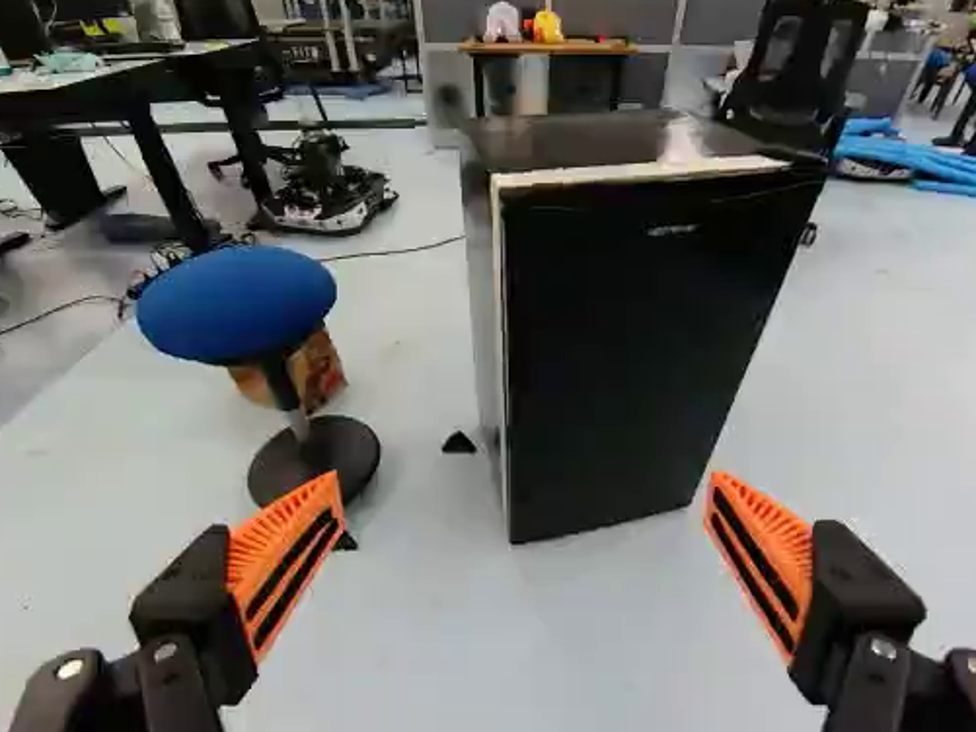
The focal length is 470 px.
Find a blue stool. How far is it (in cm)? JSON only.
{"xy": [242, 304], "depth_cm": 78.3}
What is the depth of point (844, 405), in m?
1.399
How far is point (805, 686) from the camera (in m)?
0.118
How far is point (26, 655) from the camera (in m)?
0.864
